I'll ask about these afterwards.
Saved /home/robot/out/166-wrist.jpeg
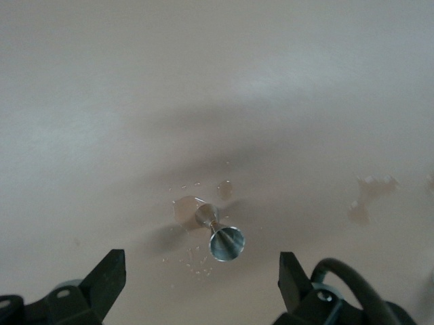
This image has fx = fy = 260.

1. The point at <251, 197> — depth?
47.2 cm
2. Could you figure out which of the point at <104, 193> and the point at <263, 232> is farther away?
the point at <263, 232>
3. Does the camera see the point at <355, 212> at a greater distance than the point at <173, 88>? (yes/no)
yes
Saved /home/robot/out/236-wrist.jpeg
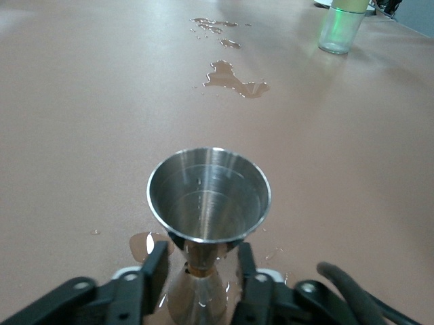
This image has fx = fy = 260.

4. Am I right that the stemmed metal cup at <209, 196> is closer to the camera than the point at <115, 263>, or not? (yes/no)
yes
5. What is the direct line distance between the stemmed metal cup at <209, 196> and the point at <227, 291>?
9.7 cm
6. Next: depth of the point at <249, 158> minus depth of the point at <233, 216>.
17.5 cm
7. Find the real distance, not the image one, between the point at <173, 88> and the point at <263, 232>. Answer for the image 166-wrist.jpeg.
30.0 cm
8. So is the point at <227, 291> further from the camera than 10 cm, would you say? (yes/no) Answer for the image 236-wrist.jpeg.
yes
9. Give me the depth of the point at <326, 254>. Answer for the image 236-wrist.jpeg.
21.9 cm
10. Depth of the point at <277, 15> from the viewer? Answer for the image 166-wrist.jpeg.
43.7 cm
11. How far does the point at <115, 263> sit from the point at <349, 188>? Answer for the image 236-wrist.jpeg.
23.7 cm
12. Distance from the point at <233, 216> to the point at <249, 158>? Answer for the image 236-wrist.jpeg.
18.0 cm
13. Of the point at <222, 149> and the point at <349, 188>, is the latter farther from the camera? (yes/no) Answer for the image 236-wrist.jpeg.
yes
